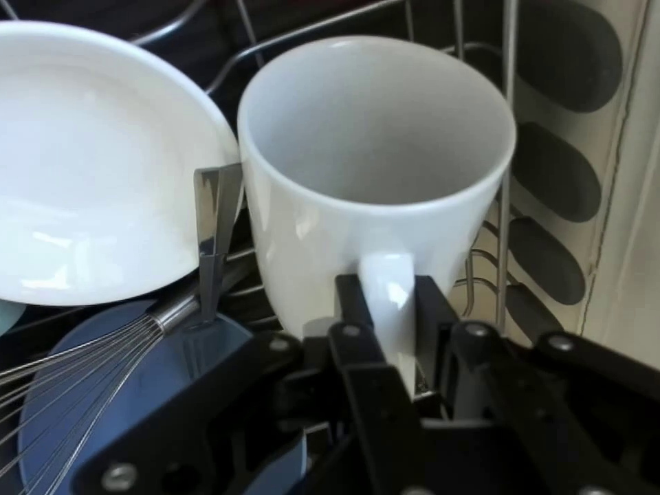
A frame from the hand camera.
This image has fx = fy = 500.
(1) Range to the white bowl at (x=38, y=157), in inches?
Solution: 7.7 inches.
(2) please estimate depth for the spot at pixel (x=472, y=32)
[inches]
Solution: 9.3 inches.
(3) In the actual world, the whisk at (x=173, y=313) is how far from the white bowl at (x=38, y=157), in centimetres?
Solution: 10.0 centimetres.
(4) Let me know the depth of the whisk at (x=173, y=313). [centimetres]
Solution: 25.8 centimetres.
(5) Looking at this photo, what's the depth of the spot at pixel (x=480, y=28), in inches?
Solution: 9.2 inches.
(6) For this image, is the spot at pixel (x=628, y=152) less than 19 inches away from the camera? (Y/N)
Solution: Y.
